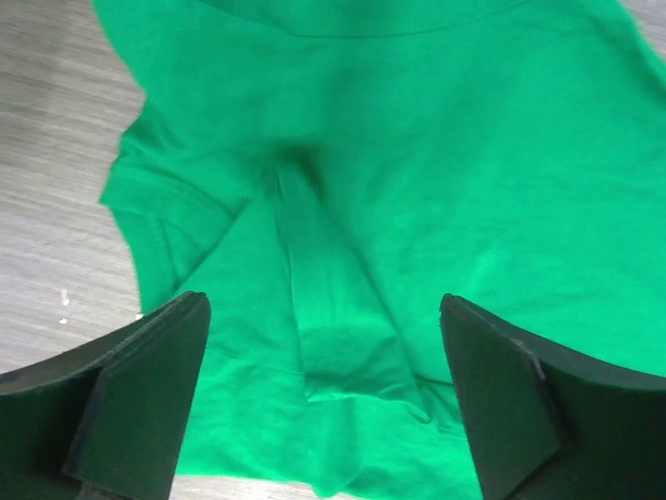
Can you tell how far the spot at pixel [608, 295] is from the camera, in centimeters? About 26.2 centimeters
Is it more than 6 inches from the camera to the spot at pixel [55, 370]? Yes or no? No
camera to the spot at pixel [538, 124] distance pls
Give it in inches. About 8.8 inches
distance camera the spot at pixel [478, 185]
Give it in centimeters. About 23.9 centimeters
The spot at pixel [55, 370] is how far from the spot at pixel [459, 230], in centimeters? About 21.8 centimeters
